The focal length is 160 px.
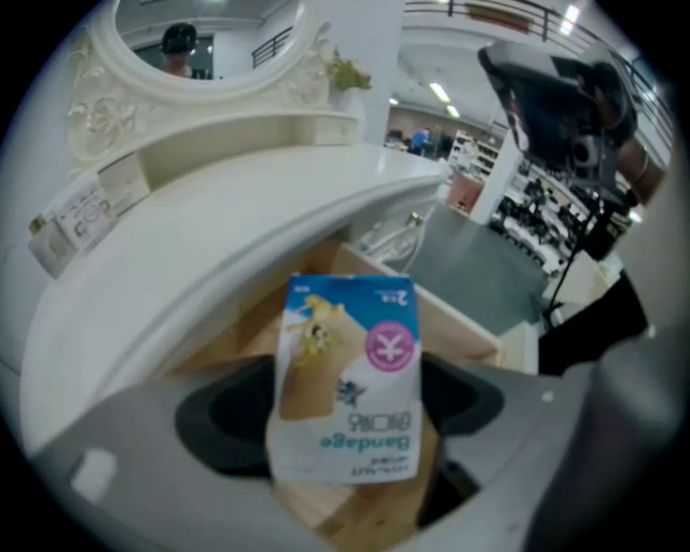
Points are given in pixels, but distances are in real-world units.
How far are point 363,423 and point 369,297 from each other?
0.077 m

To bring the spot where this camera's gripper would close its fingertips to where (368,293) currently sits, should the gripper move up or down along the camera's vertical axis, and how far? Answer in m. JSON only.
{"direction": "up", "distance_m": 0.042}

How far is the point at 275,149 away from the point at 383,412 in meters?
0.502

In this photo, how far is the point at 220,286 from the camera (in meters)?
0.071

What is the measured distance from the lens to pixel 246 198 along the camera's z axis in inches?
4.94

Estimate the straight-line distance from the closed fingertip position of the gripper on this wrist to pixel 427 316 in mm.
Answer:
83

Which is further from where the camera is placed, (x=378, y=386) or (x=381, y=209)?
(x=381, y=209)

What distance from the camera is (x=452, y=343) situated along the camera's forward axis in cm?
14.3

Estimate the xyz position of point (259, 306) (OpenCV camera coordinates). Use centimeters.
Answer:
(-11.7, 4.1, 20.2)

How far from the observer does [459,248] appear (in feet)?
3.592

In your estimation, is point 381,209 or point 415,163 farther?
point 415,163

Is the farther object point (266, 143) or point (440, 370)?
point (266, 143)

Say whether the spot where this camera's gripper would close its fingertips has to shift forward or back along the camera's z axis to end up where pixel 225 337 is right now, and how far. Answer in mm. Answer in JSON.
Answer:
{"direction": "forward", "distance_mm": 58}

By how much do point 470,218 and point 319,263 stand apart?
2.411 metres

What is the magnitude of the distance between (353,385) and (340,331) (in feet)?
0.108

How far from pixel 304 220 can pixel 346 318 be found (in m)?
0.071

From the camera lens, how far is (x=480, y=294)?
79.0 centimetres

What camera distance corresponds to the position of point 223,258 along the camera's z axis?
77mm

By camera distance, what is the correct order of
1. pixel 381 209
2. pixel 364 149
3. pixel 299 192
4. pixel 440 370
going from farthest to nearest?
1. pixel 364 149
2. pixel 381 209
3. pixel 299 192
4. pixel 440 370

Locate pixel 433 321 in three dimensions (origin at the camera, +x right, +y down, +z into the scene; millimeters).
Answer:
(87, 45, 146)

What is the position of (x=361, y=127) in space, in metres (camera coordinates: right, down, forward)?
(0.053, -0.498, 0.429)

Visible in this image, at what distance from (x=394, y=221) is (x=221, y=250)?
0.266 m

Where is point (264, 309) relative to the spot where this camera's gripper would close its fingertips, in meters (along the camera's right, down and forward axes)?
(-0.116, -0.009, 0.091)

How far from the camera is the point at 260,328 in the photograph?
0.184 meters

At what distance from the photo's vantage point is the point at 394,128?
12.790 ft

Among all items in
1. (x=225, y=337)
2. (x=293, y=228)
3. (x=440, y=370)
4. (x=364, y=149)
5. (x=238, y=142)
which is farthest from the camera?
(x=364, y=149)

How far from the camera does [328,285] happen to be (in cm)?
10.6
